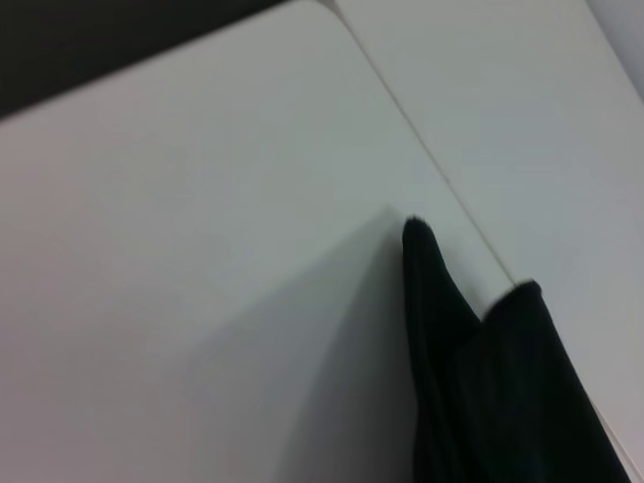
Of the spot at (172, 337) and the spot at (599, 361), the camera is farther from the spot at (599, 361).
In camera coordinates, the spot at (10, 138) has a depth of 18.0 cm.
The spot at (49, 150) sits 18.8 cm from the camera.
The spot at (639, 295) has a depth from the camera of 53.7 cm.
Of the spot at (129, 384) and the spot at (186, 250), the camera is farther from the spot at (186, 250).
